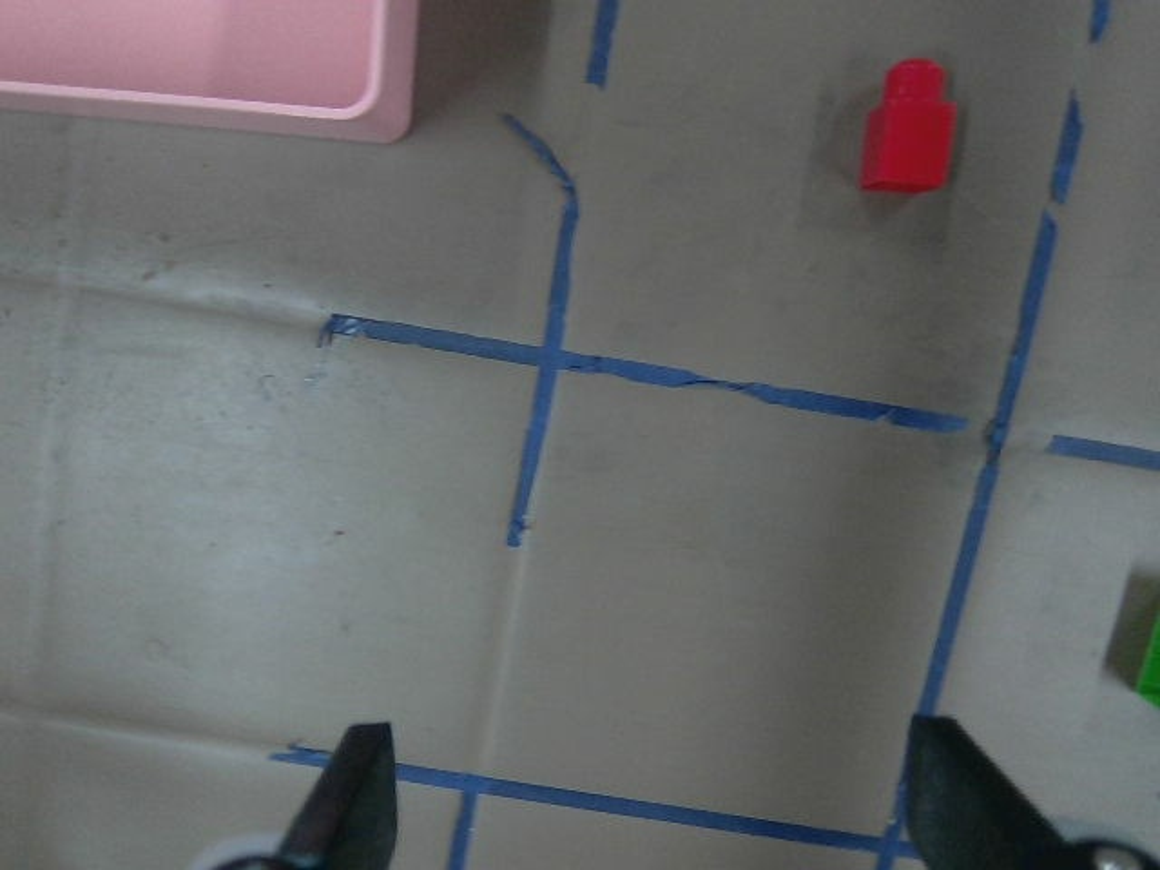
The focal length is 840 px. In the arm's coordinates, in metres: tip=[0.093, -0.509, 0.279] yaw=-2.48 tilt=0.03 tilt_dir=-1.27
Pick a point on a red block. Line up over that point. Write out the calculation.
Red block: pixel (912, 125)
Spot straight below the gripper: (603, 496)
Error right in the image ~ 0.145 m
Error up in the image ~ 0.176 m
Image right, in the arm's axes = (cos(yaw), sin(yaw)) = (cos(-2.48), sin(-2.48)) = (-0.789, -0.614)
Image up, in the arm's axes = (-sin(yaw), cos(yaw)) = (0.614, -0.789)
Move = error right * image right + error up * image up = 0.145 * (-0.789, -0.614) + 0.176 * (0.614, -0.789) = (-0.006, -0.228) m
New position = tip + move = (0.093, -0.509) + (-0.006, -0.228) = (0.087, -0.737) m
Length of the move = sqrt((-0.006)**2 + (-0.228)**2) = 0.228 m
Lined up before the move (within 0.02 m)? 0.228 >= 0.02, so no
